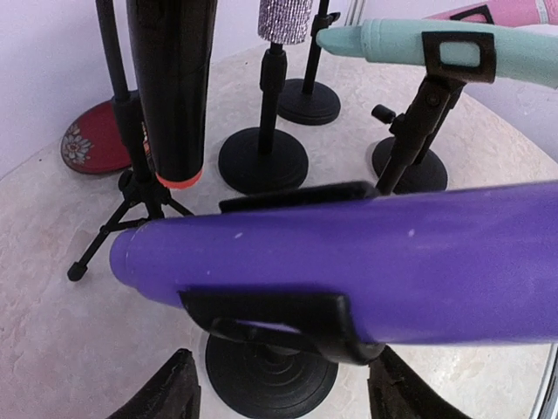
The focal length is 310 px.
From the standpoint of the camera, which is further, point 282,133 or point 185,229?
point 282,133

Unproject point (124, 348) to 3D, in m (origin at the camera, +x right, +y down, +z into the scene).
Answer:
(-0.137, 0.122, 0.229)

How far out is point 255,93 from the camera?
46.8 centimetres

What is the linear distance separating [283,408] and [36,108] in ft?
1.491

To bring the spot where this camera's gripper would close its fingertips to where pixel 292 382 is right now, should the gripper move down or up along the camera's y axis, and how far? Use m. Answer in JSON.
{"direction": "down", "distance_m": 0.089}

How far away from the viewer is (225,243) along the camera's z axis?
74 millimetres

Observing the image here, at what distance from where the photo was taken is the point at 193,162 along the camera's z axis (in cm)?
17.7

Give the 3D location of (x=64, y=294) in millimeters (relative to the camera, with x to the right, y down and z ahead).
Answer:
(-214, 84, 246)

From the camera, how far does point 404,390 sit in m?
0.065

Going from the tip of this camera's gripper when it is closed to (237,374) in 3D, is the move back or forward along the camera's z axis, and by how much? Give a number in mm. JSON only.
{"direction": "forward", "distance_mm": 127}

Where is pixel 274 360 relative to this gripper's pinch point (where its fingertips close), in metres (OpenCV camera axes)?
(-0.006, 0.071, 0.135)

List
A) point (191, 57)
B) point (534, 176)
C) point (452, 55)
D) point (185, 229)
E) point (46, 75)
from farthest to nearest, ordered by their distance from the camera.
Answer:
point (534, 176) > point (46, 75) > point (452, 55) > point (191, 57) > point (185, 229)

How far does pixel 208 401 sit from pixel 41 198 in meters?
0.308

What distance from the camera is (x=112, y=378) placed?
211 mm

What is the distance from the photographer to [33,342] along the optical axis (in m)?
0.211

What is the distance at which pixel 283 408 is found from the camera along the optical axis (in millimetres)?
211

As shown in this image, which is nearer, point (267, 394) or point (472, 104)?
point (267, 394)

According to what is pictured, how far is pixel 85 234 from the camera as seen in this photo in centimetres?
28.9

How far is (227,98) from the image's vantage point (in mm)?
454

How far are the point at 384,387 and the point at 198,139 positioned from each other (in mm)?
147

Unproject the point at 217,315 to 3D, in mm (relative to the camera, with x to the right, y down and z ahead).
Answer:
(-15, 26, 72)

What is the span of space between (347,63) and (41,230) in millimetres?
609

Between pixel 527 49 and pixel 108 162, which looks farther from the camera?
pixel 108 162

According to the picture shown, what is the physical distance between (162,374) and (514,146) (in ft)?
2.325

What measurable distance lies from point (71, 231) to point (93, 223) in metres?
0.030

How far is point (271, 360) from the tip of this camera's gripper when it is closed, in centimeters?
15.3

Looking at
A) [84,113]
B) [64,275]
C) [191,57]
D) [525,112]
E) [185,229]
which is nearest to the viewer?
[185,229]
